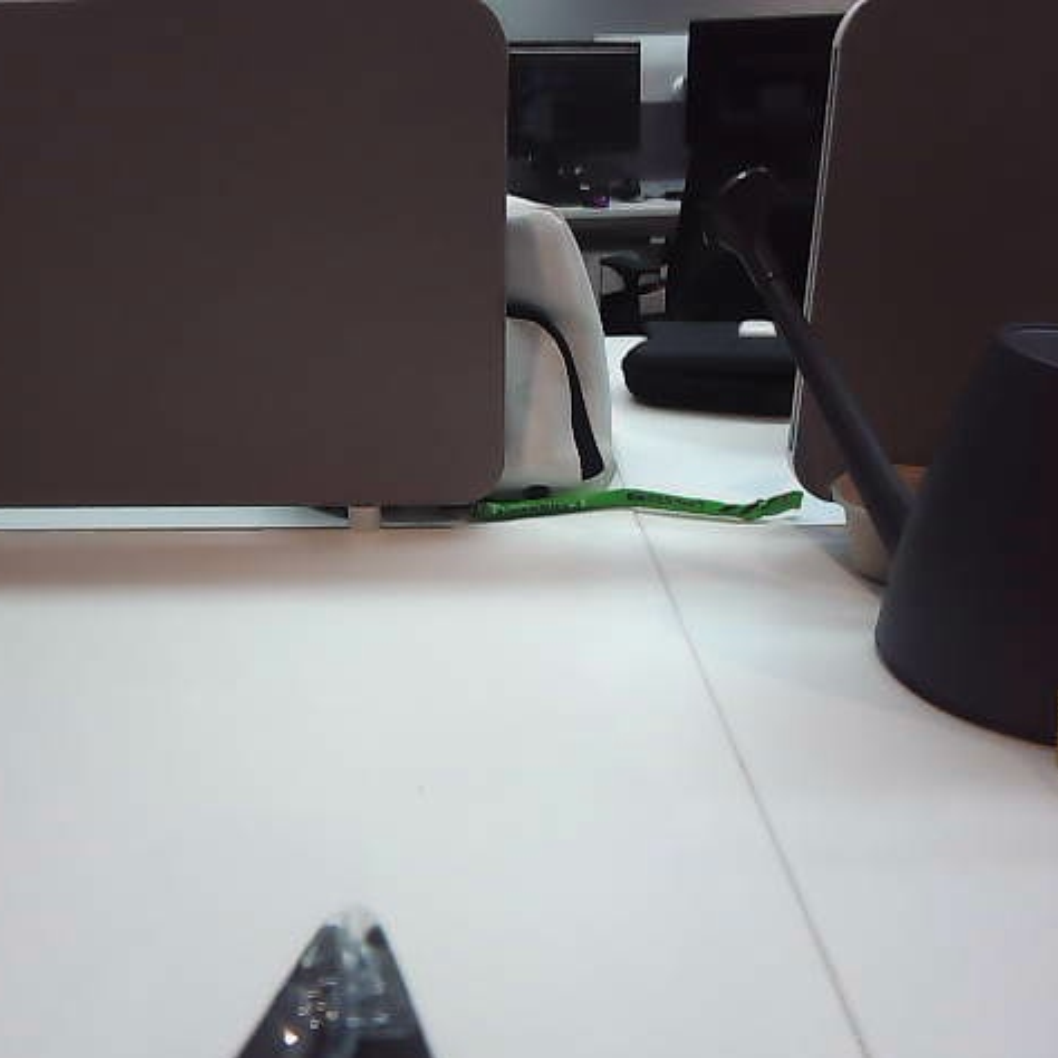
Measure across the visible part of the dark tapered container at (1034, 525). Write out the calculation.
Physical size ≈ 19.0 cm
Opposite edges: (1011, 329), (1011, 735)
Size in the image = 735 - 329 = 406 px
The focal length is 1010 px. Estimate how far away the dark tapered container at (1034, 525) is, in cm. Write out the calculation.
Distance = focal length × physical size / size in the image = 1010 × 19.0 / 406 = 47.3 cm
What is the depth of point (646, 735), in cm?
48.1
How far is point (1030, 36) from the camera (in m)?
0.592
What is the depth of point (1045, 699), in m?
0.462
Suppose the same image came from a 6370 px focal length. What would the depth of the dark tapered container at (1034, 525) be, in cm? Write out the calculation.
Distance = focal length × physical size / size in the image = 6370 × 19.0 / 406 = 298.1 cm
